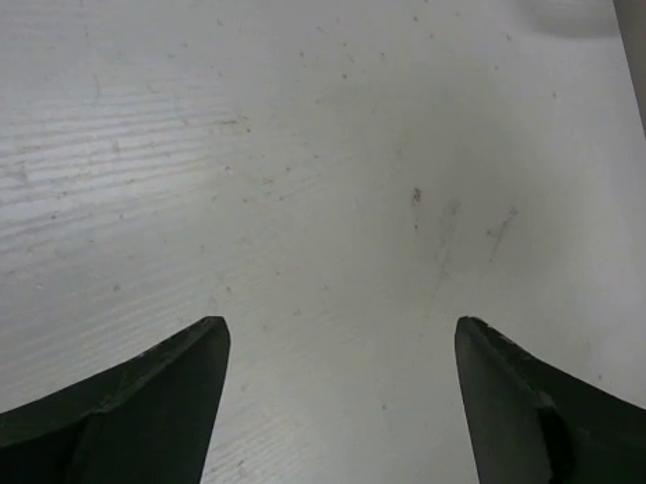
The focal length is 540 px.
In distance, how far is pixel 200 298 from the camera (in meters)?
0.214

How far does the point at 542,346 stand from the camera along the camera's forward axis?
36.9 centimetres

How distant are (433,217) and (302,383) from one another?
12.9cm

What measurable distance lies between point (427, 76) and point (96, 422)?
11.46 inches

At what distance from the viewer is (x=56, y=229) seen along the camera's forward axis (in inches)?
7.29

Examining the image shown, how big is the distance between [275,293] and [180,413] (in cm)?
12.2

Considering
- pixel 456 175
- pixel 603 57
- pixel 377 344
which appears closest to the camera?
pixel 377 344

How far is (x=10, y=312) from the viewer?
17.3cm

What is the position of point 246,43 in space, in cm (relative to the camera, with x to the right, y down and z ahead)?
(-3.4, -8.7, 24.5)

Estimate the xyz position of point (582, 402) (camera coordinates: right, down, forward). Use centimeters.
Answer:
(4.1, 2.5, 8.1)

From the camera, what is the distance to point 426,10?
0.333 metres

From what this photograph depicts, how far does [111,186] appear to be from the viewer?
19.9cm

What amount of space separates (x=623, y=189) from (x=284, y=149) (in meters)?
0.388

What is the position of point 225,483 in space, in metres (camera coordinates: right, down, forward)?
(-0.038, 0.094, 0.208)

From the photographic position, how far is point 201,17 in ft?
0.763

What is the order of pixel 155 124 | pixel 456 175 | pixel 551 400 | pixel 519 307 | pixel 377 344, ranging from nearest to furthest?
pixel 551 400, pixel 155 124, pixel 377 344, pixel 456 175, pixel 519 307

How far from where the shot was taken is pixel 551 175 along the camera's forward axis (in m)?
0.407

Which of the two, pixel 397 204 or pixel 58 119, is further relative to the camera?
pixel 397 204

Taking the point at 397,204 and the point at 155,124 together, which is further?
the point at 397,204

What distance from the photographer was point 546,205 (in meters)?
0.398

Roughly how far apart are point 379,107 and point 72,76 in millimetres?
154

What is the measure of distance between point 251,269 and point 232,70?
8.6cm

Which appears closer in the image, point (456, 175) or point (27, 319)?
point (27, 319)
